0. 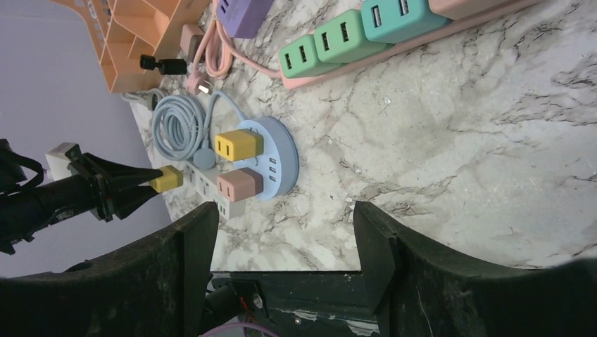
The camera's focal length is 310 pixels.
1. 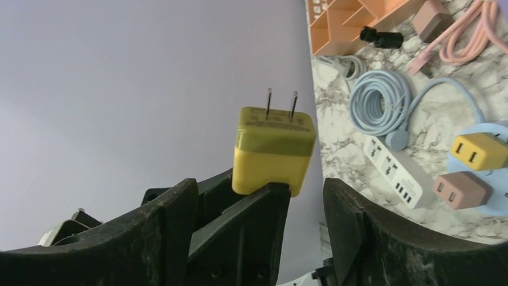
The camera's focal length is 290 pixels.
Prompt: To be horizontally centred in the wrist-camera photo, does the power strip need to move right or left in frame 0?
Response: Right

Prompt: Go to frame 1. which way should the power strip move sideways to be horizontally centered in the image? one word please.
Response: Left

